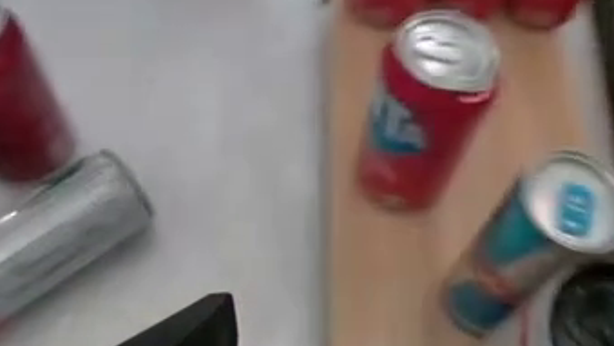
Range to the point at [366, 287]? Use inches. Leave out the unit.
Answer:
14.3
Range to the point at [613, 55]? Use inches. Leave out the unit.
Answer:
21.0
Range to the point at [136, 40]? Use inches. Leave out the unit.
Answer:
20.0
